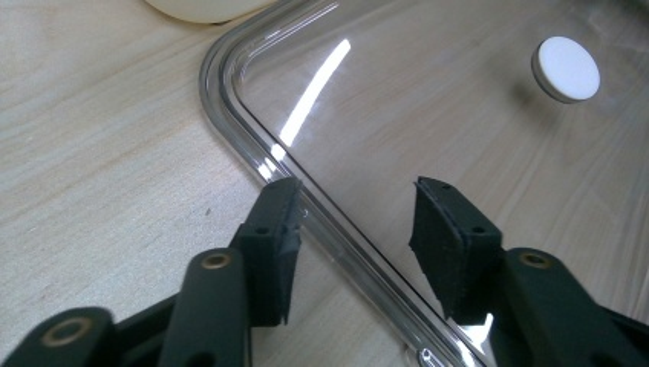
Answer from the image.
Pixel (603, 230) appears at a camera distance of 163 mm.
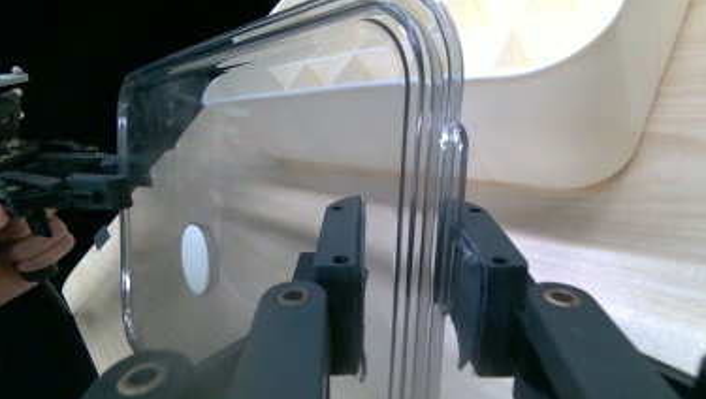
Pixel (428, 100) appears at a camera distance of 107 mm.
